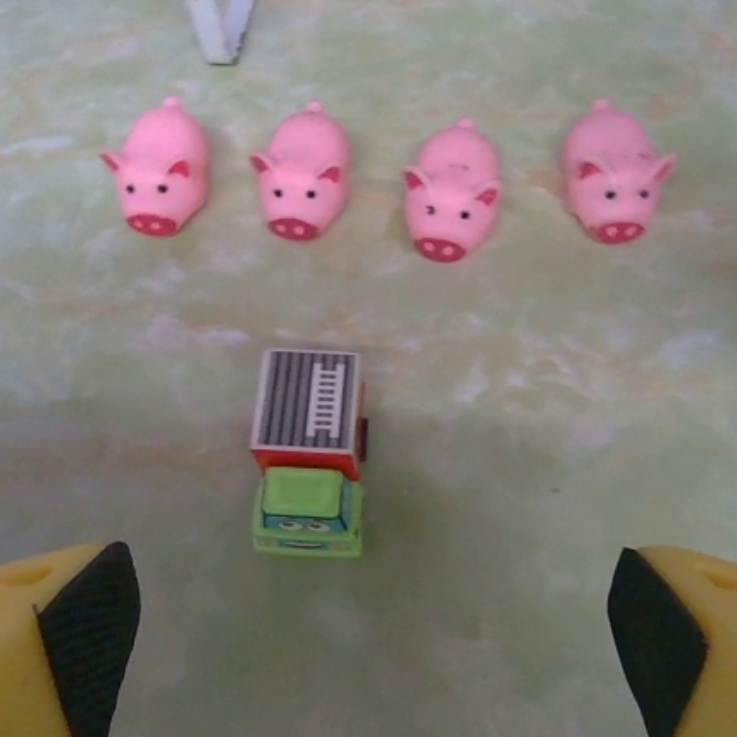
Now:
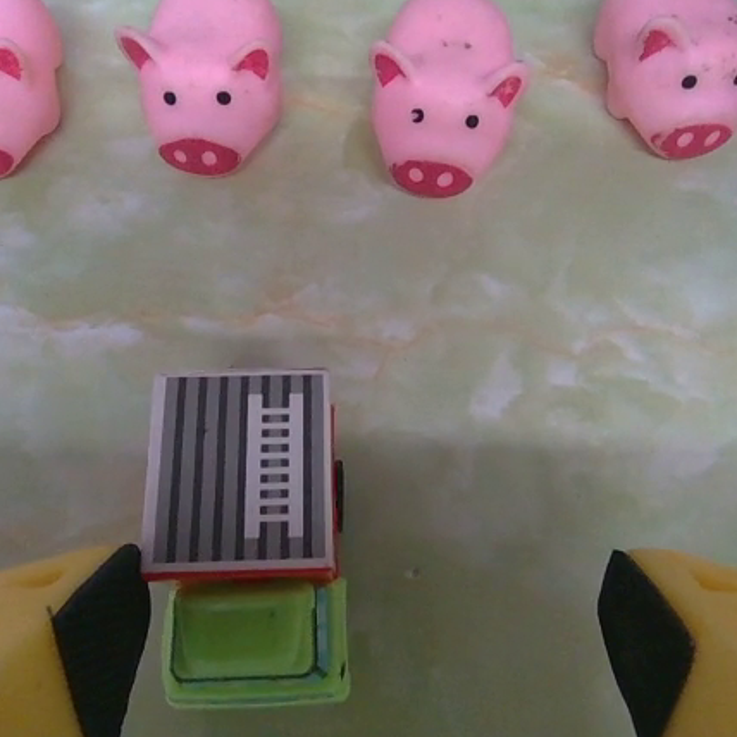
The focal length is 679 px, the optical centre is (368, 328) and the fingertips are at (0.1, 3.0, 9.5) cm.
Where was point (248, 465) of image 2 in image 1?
[311, 399]
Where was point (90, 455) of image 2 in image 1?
[214, 407]
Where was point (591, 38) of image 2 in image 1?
[560, 160]
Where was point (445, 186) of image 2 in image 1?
[448, 255]
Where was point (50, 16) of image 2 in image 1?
[205, 137]
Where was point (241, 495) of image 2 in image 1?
[306, 414]
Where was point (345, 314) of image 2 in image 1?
[378, 332]
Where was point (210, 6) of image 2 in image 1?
[306, 137]
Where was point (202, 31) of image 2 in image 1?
[300, 153]
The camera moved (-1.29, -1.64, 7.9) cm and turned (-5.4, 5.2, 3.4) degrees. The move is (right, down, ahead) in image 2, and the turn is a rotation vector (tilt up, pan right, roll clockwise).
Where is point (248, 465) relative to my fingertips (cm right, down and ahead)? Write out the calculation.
Same point in image 1: (311, 399)
Lens distortion: small
With the camera's turn undone = (311, 399) rotated by (5.4, -5.2, -3.4) degrees = (251, 340)
Parallax in y = 340 - 465 = -125 px
Pixels from centre = 340 - 328 = 12 px
Depth = (focal length * move down - pixels from centre * move ahead) / parallax = (679 * (-1.64) - 12 * 7.9) / (-125) = (-1113.56 - 94.8) / (-125) = -1208.36 / (-125) = 9.7 cm
Right of the camera = (x - centre x) * depth / focal length = (248 - 368) * 9.7 / 679 = -1.7 cm
Down from the camera = (y - centre y) * depth / focal length = (465 - 328) * 9.7 / 679 = 2.0 cm
Offset = (right, down, depth) - fingertips = (-1.7, 2.0, 9.7) - (0.1, 3.0, 9.5) = (-1.8, -1.0, 0.2) cm
Between the fingers? maybe
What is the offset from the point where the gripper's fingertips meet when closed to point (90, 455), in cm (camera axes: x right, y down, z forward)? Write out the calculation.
Same point in image 1: (214, 407)
Lens distortion: small
With the camera's turn undone = (214, 407) rotated by (5.4, -5.2, -3.4) degrees = (152, 355)
Parallax in y = 355 - 455 = -100 px
Pixels from centre = 355 - 328 = 27 px
Depth = (focal length * move down - pixels from centre * move ahead) / parallax = (679 * (-1.64) - 27 * 7.9) / (-100) = (-1113.56 - 213.3) / (-100) = -1326.86 / (-100) = 13.3 cm
Right of the camera = (x - centre x) * depth / focal length = (90 - 368) * 13.3 / 679 = -5.4 cm
Down from the camera = (y - centre y) * depth / focal length = (455 - 328) * 13.3 / 679 = 2.5 cm
Offset = (right, down, depth) - fingertips = (-5.4, 2.5, 13.3) - (0.1, 3.0, 9.5) = (-5.5, -0.5, 3.8) cm
Between the fingers? no
